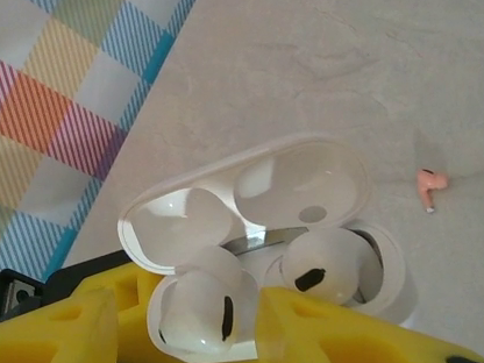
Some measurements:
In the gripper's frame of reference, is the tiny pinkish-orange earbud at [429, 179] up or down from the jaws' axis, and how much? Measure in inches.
4.2 in down.
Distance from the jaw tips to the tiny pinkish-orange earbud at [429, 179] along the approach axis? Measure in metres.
0.228 m.
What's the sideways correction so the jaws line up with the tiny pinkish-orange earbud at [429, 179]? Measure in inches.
7.4 in right.
